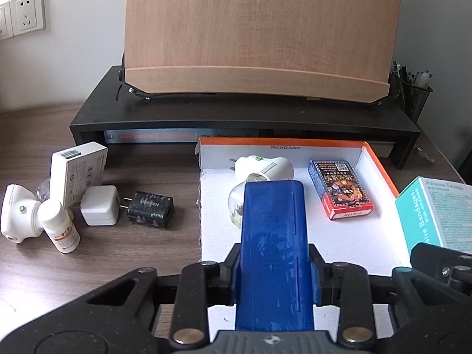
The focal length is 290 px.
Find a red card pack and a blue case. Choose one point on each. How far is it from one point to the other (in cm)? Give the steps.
Red card pack: at (339, 188), depth ≈ 34.9 cm
Blue case: at (274, 249), depth ≈ 12.2 cm
Offset across the image ≈ 8.5 cm
Depth offset = 34.9 - 12.2 = 22.7 cm
Straight-line distance = √(offset across the image² + depth offset²) = √(8.5² + 22.7²) = 24.2 cm
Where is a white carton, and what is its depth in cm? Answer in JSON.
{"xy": [78, 172], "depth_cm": 25.5}
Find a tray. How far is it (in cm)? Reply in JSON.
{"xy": [356, 242], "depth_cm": 31.7}
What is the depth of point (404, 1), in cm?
43.2
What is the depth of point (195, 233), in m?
0.297
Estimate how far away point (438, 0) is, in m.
0.428
